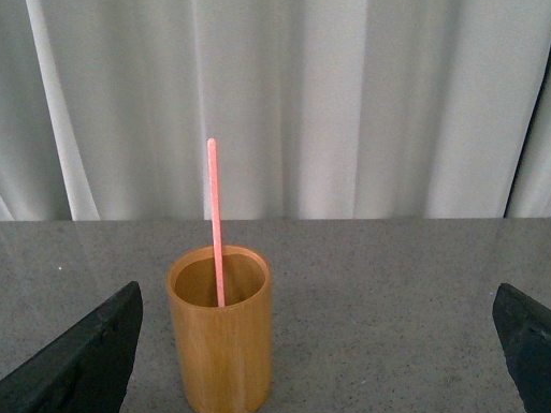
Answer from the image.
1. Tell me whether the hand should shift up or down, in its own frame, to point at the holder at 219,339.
Down.
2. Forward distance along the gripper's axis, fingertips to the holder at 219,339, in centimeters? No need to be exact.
15 cm.
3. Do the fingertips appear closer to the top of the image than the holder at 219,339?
Yes.
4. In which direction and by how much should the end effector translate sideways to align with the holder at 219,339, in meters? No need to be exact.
0.05 m left.
